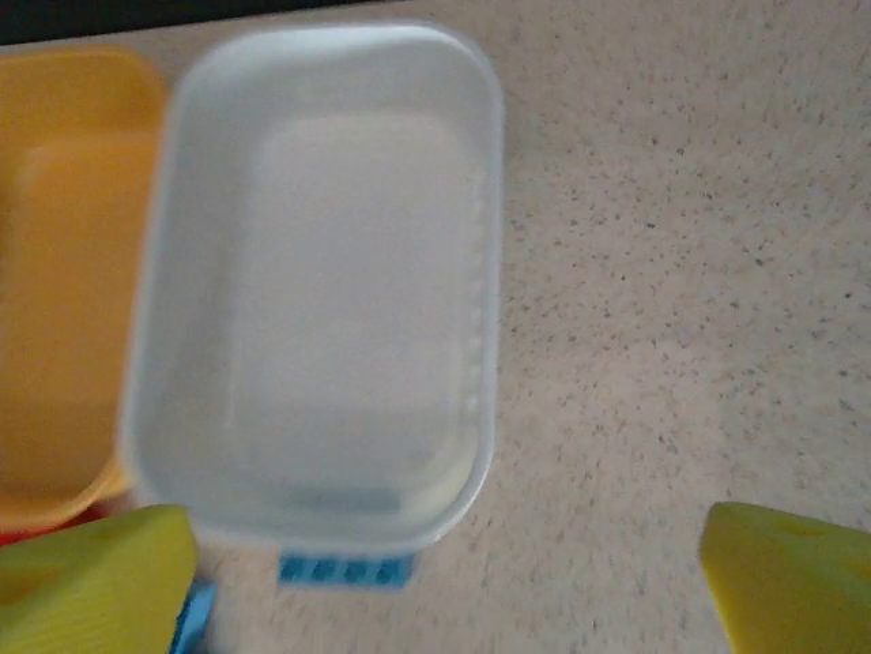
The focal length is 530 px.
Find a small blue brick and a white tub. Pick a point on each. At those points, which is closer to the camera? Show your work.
Small blue brick: pixel (304, 571), depth ≈ 26.2 cm
White tub: pixel (309, 405), depth ≈ 29.2 cm
Depths: 26.2 < 29.2
Closer: small blue brick
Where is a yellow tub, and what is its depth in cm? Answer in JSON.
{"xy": [79, 108], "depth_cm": 31.5}
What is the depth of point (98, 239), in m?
0.330
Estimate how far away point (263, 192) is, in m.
0.315
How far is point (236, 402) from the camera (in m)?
0.300
